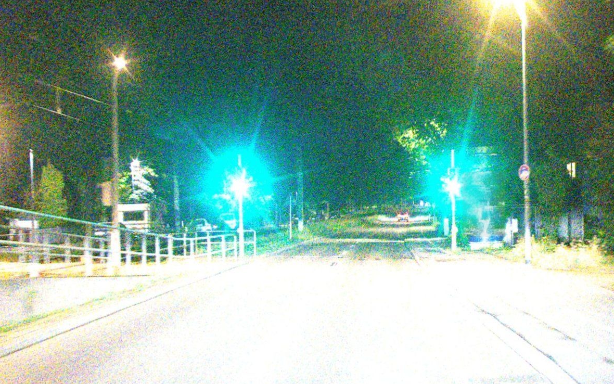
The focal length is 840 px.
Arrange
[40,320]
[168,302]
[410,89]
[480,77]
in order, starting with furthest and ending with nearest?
1. [410,89]
2. [480,77]
3. [168,302]
4. [40,320]

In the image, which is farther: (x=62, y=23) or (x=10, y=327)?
(x=62, y=23)

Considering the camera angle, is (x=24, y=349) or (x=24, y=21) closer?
(x=24, y=349)

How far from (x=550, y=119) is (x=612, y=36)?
46.5 metres

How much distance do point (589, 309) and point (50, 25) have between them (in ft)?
125

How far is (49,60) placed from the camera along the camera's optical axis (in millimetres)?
43981

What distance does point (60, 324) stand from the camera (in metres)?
11.5

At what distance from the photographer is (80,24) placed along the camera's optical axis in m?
43.2

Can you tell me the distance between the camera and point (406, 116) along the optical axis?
52.7 m

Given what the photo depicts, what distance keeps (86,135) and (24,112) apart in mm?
3196

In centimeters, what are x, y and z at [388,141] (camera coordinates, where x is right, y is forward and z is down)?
(537, 5495, -315)

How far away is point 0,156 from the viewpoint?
75.9 meters

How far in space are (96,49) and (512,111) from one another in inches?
985

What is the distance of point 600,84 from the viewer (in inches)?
2227

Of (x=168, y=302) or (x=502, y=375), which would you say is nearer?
(x=502, y=375)

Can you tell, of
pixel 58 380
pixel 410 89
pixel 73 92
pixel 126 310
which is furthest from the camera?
pixel 410 89

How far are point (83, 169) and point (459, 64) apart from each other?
23.9 meters

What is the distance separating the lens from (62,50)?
42.8m

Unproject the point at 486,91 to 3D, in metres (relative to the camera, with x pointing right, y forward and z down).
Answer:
(10.84, 50.36, -5.81)

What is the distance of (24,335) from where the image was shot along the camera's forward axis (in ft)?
34.2

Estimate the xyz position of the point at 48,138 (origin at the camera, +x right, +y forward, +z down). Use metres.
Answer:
(-12.78, 42.88, -2.54)

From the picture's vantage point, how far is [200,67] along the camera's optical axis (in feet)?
220

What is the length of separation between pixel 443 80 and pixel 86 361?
4497cm
